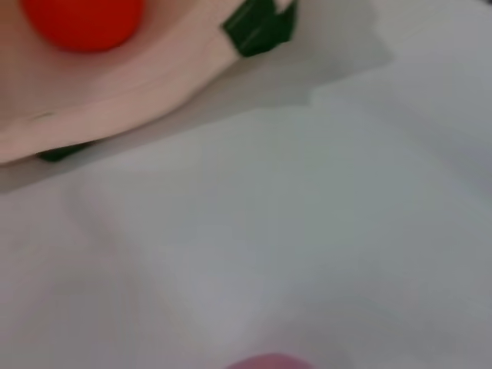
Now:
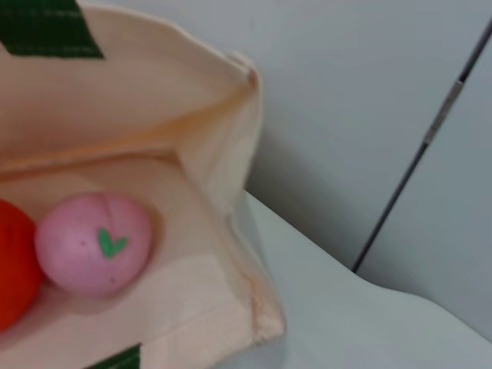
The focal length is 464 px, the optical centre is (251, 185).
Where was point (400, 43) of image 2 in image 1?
out of view
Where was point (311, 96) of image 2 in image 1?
out of view
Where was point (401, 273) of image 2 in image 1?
out of view
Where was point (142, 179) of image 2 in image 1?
out of view
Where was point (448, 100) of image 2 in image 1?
out of view
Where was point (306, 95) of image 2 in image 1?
out of view
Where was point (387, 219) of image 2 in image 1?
out of view
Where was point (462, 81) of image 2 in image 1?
out of view
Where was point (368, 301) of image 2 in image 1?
out of view
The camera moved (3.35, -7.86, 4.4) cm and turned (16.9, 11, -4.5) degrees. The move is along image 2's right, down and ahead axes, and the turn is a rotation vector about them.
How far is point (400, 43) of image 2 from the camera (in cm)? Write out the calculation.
In image 1: out of view, so can't triangulate
Depth ≈ 26.9 cm
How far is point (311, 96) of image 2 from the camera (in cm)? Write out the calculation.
In image 1: out of view, so can't triangulate
Depth ≈ 33.0 cm
